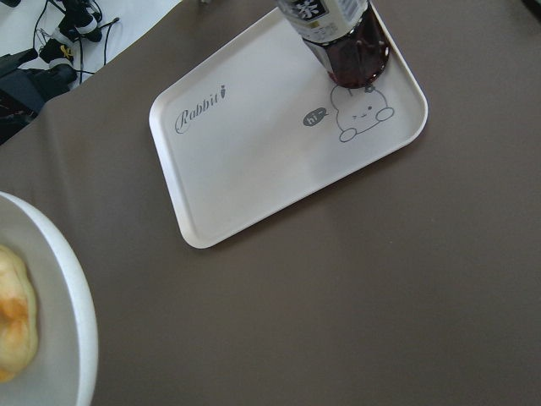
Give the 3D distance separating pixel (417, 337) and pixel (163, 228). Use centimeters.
32.4cm
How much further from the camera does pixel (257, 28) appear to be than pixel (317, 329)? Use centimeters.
7.6cm
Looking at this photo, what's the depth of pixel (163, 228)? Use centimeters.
50.7cm
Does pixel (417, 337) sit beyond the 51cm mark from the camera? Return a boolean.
false
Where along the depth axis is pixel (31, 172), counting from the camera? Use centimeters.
65.1cm
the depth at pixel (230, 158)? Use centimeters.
47.2cm
